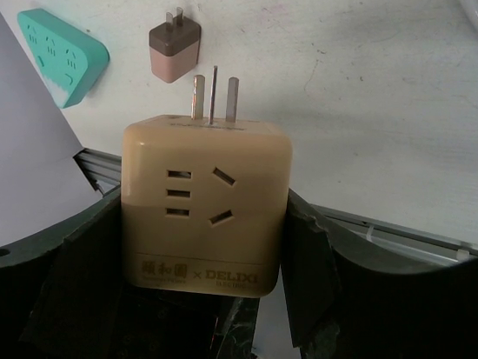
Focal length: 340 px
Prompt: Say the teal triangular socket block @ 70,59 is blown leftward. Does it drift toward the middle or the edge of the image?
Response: The edge

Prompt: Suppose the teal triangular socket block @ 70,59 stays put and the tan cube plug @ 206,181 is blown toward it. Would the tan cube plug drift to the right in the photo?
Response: No

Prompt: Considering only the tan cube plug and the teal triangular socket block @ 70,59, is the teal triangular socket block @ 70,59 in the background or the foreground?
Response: The background

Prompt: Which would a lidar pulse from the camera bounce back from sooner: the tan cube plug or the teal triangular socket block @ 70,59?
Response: The tan cube plug

